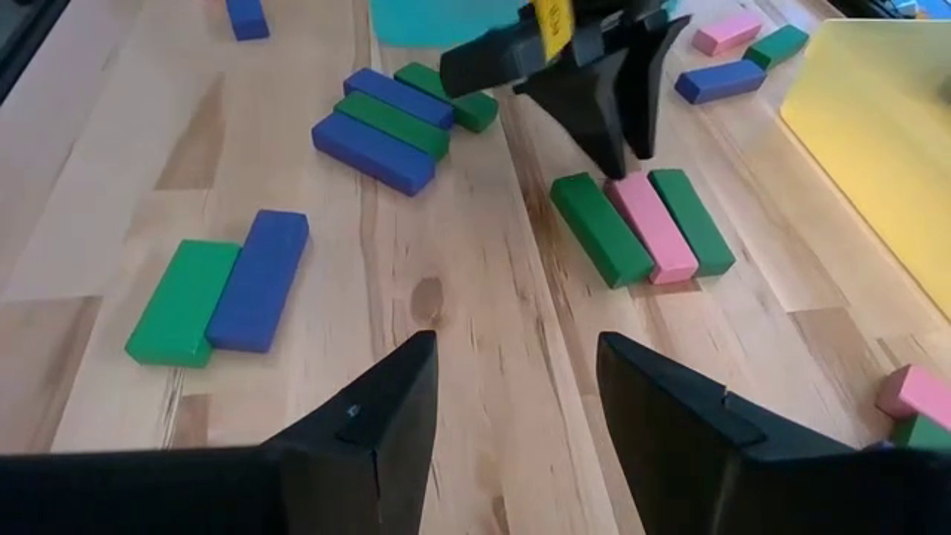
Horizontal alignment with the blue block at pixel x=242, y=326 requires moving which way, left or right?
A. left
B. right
A

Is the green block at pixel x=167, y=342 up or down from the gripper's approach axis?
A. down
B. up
A

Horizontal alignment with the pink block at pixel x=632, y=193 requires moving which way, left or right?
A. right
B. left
A

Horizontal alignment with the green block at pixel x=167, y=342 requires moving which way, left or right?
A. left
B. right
A

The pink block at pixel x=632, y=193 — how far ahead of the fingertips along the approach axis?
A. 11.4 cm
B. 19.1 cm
B

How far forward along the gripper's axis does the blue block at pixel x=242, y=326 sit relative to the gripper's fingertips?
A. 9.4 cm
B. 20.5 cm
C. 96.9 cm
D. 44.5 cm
A

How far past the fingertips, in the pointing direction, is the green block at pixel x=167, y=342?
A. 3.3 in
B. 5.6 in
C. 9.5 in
A

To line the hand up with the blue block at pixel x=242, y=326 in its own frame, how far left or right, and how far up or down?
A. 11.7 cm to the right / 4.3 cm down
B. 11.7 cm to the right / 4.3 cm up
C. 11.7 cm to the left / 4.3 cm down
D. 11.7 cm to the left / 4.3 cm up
C

